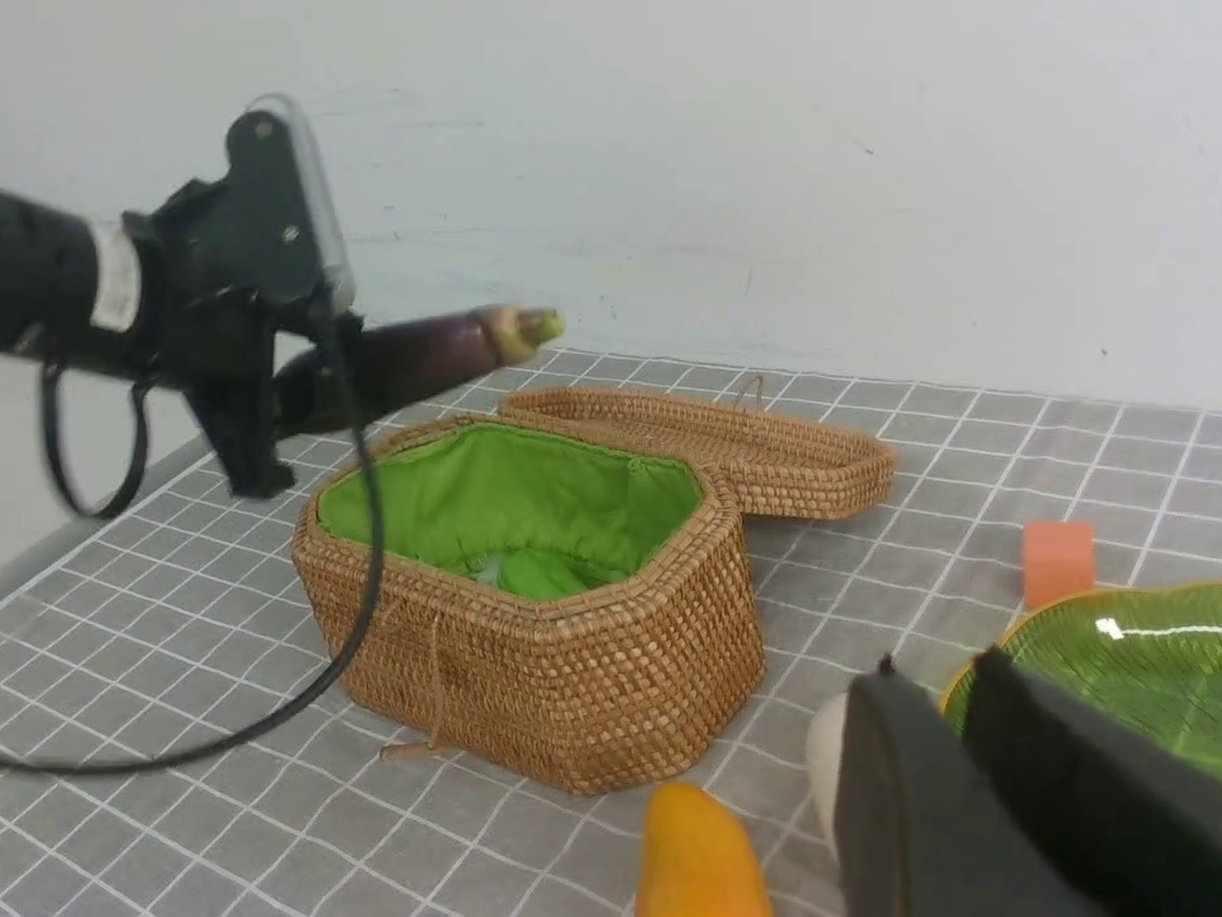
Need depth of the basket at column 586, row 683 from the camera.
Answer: 56.7 cm
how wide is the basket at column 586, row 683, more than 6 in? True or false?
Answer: True
